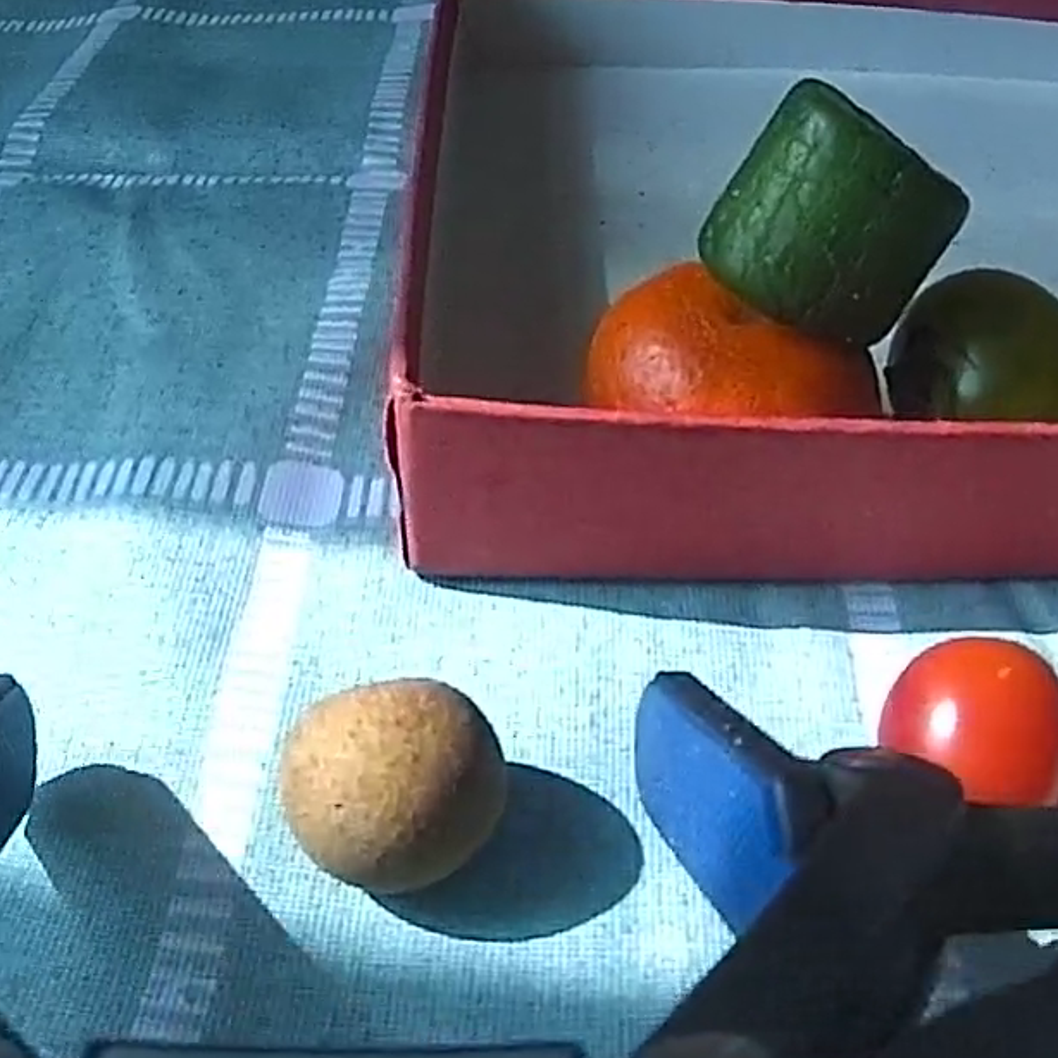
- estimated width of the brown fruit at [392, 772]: 26 millimetres
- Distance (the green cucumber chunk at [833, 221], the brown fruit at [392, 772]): 96 millimetres
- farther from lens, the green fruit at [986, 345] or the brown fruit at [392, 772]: The green fruit
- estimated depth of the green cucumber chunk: 169 millimetres
